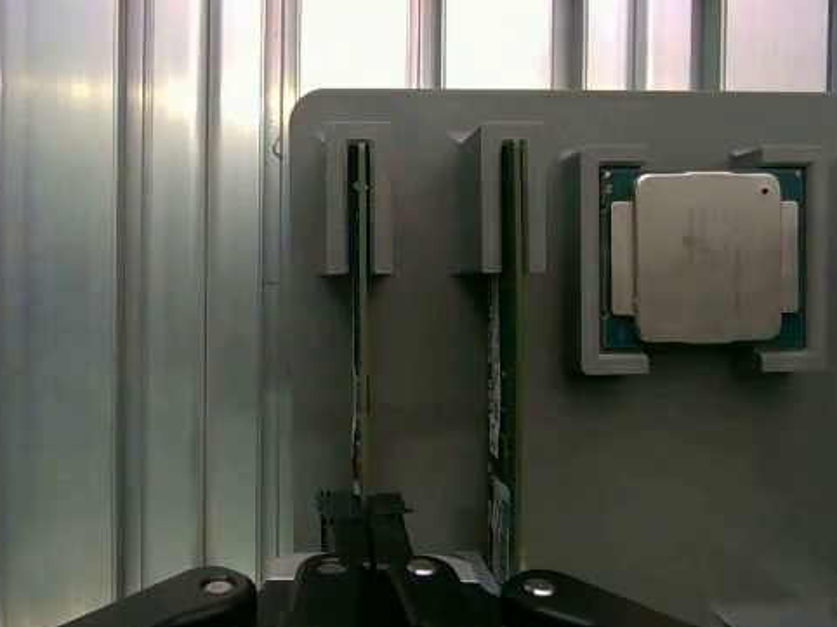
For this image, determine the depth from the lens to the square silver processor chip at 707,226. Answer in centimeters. The square silver processor chip at 707,226 sits about 17.0 centimeters away.
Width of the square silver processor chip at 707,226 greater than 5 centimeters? no
